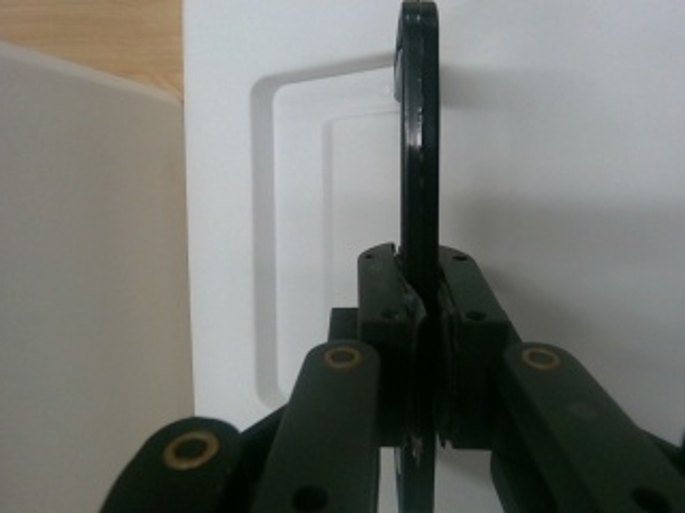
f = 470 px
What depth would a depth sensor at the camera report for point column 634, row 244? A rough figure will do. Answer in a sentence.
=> Point column 634, row 244 appears at a camera distance of 16 cm.
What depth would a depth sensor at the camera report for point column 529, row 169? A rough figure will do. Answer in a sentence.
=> Point column 529, row 169 appears at a camera distance of 17 cm.
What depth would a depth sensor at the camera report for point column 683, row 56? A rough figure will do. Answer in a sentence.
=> Point column 683, row 56 appears at a camera distance of 14 cm.
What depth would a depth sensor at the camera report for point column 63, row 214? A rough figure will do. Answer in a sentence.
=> Point column 63, row 214 appears at a camera distance of 20 cm.
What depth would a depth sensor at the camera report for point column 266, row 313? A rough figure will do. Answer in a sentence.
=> Point column 266, row 313 appears at a camera distance of 23 cm.
